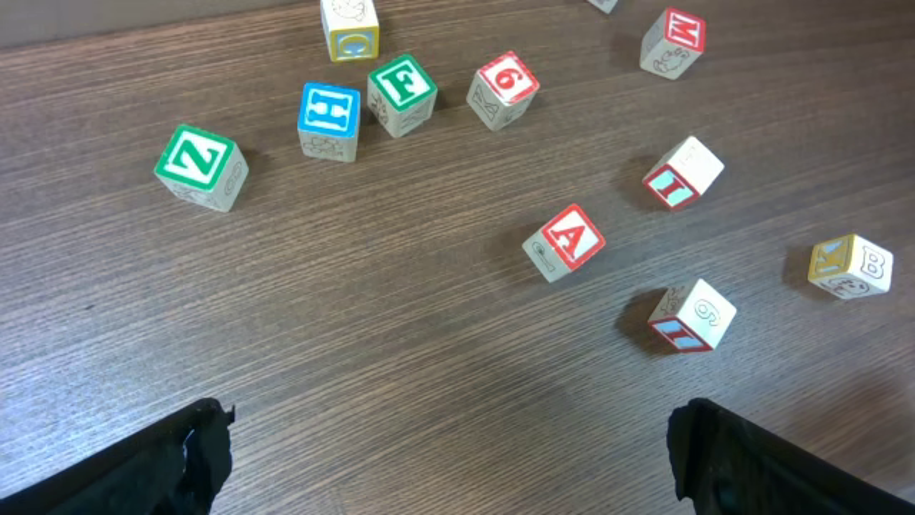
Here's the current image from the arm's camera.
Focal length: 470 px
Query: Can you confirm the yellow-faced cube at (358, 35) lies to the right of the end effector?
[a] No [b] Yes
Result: a
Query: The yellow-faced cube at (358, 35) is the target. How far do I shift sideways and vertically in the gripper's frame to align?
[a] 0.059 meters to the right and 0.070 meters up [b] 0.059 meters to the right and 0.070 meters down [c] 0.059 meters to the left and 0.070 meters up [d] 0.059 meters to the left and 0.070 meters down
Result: c
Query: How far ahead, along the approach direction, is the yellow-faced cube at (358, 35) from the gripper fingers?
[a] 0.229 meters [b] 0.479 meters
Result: a
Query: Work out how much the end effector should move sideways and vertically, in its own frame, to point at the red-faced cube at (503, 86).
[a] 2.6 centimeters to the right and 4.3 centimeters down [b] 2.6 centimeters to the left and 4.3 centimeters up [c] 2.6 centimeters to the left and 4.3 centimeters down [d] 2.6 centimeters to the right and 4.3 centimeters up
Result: d
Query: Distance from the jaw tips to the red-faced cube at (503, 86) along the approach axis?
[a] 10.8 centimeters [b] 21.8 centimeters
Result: b
